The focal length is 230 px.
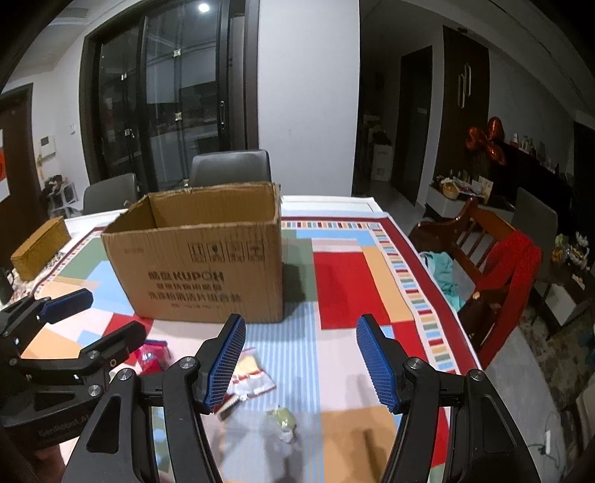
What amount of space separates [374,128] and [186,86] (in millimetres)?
3031

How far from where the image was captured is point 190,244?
0.221 metres

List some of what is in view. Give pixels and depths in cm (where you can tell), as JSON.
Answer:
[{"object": "yellow snack", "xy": [249, 368], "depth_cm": 23.7}, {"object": "red garment", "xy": [498, 268]}, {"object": "open cardboard box", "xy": [201, 256], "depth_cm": 23.0}, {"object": "red packet", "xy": [151, 355], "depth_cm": 21.1}, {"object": "woven basket", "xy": [39, 247]}, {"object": "small green sweet", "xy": [283, 417], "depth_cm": 19.1}]

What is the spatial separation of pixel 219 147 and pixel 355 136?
891mm

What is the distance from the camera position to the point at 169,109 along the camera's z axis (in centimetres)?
116.8

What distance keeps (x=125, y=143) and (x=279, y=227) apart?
77.33 inches

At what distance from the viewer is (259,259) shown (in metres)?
0.237

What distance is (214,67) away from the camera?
3.374ft

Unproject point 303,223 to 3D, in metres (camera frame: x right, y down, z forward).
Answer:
(0.007, -0.080, 0.554)

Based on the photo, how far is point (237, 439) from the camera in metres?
0.172

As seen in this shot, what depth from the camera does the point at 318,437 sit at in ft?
0.586

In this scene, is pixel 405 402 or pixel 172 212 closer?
pixel 405 402

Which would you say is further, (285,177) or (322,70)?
(285,177)

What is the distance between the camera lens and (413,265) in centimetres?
41.1

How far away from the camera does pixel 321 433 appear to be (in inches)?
7.19

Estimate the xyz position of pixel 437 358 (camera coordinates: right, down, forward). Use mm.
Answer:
(183, 138, 246)

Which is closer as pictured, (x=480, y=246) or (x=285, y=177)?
(x=285, y=177)

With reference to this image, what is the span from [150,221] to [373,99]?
4.101 meters
